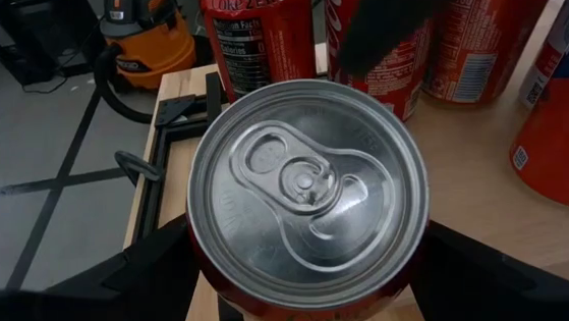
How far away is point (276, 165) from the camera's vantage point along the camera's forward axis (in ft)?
0.27

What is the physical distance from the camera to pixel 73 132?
1917 mm

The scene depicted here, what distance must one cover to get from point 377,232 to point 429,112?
0.20 m

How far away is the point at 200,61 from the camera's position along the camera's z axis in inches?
81.58

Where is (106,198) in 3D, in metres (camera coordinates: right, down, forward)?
(-0.858, 0.181, 1.543)

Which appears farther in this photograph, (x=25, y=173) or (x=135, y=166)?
(x=25, y=173)

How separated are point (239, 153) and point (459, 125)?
211 mm

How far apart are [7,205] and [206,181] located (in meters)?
2.07

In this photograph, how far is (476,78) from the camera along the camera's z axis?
0.23m

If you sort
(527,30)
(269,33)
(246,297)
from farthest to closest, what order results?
1. (527,30)
2. (269,33)
3. (246,297)

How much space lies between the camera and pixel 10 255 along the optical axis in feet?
4.60

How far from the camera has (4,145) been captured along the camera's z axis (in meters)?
1.93

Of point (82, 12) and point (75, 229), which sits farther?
point (82, 12)

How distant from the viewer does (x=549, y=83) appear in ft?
0.57

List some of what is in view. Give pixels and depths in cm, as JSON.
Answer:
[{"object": "red can", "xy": [307, 193], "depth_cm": 8.1}]

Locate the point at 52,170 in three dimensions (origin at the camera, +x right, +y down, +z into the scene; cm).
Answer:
(-126.0, 5.5, 172.6)

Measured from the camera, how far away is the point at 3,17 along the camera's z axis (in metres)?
2.04

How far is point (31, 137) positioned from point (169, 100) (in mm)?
1989
